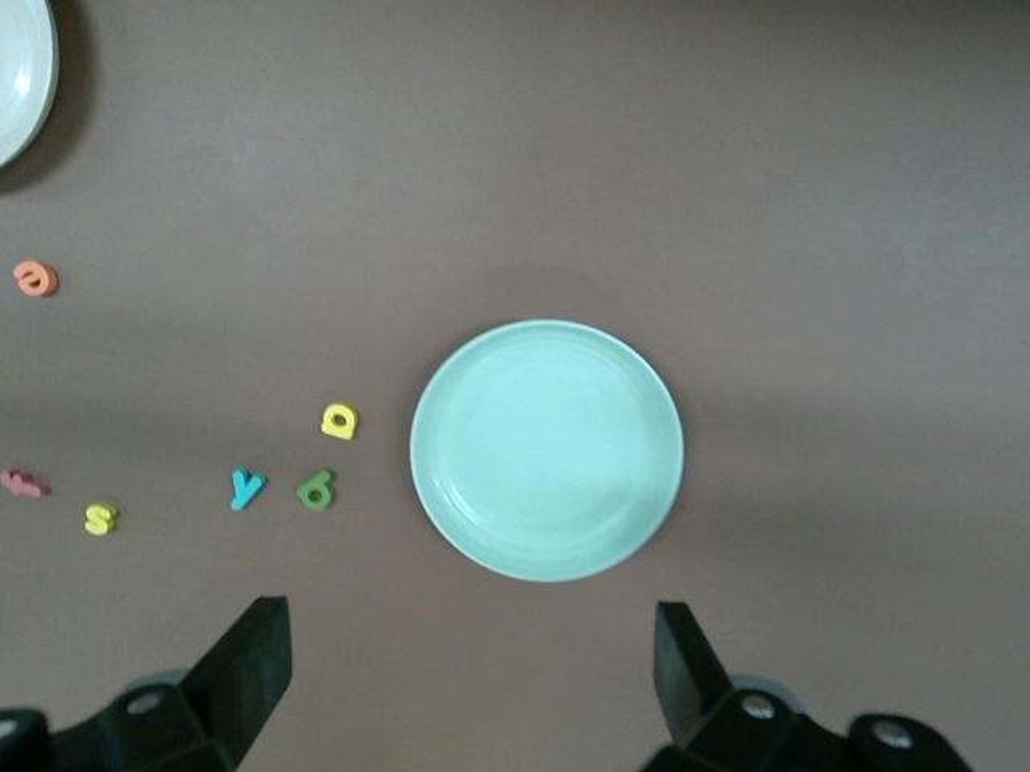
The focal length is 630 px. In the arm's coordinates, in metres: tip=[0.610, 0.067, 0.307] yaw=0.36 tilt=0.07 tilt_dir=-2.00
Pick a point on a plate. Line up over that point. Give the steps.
Plate: at (549, 433)
Where the gripper would land: (521, 400)
Error right in the image ≈ 0.021 m
Error up in the image ≈ -0.026 m
Image right, in the arm's axes = (cos(yaw), sin(yaw)) = (cos(0.36), sin(0.36)) = (0.936, 0.352)
Image up, in the arm's axes = (-sin(yaw), cos(yaw)) = (-0.352, 0.936)
Move = error right · image right + error up · image up = 0.021 · (0.936, 0.352) + (-0.026) · (-0.352, 0.936) = (0.029, -0.017) m
New position = tip + move = (0.610, 0.067) + (0.029, -0.017) = (0.639, 0.050) m
Distance to move = √(0.029² + (-0.017)²) = 0.034 m
Lined up already (within 0.02 m)? 0.034 ≥ 0.02, so no
